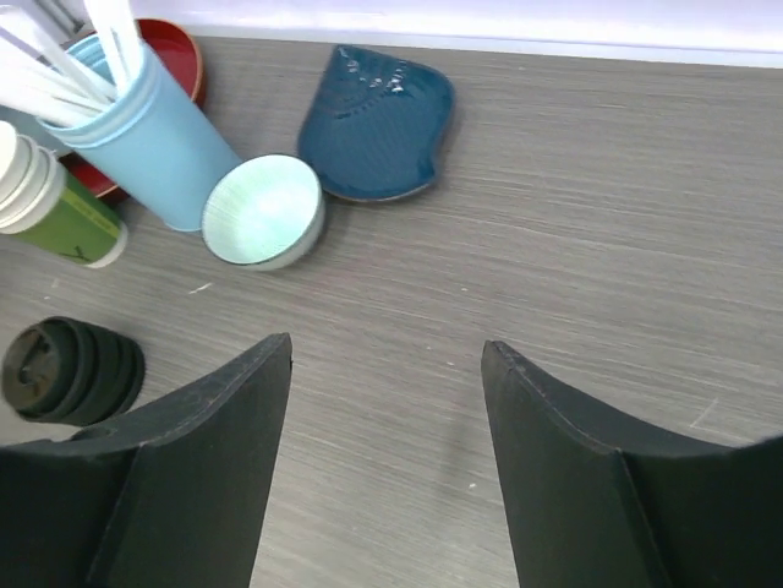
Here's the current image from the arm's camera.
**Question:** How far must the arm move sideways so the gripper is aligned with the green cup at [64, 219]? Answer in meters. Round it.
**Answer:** 0.30 m to the left

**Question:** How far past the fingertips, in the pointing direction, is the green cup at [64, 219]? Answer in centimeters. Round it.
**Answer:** 25 cm

